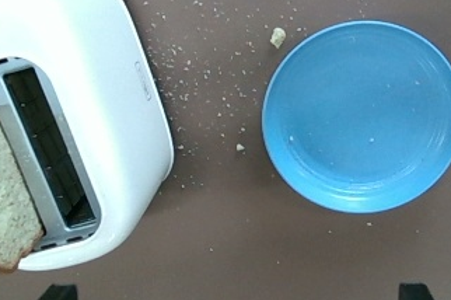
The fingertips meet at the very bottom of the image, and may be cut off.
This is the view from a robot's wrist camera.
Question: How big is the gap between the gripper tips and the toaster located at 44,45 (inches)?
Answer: 11.0 inches

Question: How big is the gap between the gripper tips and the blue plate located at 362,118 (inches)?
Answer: 15.7 inches

